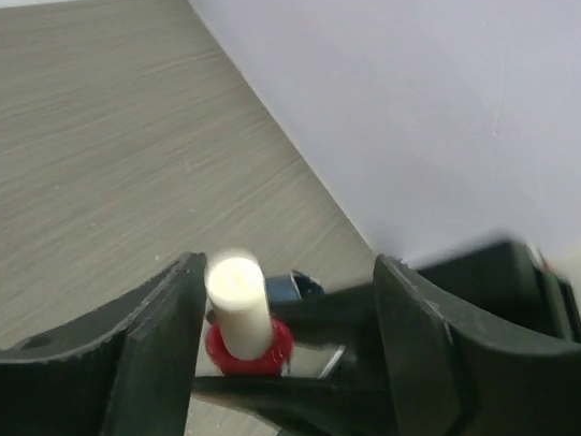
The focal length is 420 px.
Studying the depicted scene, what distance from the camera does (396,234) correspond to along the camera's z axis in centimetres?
84.9

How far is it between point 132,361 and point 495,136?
69.8cm

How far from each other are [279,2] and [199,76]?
0.659 ft

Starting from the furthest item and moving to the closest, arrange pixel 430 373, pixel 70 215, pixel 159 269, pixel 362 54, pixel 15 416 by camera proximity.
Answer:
pixel 362 54 → pixel 159 269 → pixel 70 215 → pixel 430 373 → pixel 15 416

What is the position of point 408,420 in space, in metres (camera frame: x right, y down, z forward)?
(0.030, 0.052, 0.108)

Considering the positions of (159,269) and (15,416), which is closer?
(15,416)

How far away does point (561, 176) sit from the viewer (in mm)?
632

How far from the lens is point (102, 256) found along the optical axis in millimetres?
535

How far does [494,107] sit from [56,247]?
0.65 metres

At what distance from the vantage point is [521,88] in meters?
0.61

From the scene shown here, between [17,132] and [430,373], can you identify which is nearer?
[430,373]

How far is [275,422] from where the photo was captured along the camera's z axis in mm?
170

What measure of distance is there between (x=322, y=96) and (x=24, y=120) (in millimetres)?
490

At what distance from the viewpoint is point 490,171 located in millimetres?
688

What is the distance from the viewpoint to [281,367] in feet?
0.50

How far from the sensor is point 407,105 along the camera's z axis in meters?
0.72

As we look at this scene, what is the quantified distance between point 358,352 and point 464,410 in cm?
11.4

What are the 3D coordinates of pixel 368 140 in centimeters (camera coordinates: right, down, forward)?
(14.8, -14.7, 78.8)

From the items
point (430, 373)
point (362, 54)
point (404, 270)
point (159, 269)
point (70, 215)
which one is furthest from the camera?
point (362, 54)

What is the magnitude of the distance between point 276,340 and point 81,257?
44.6cm

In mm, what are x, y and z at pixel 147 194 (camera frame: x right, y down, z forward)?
(-203, -33, 605)

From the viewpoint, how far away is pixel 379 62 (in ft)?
2.33

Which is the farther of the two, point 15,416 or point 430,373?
point 430,373
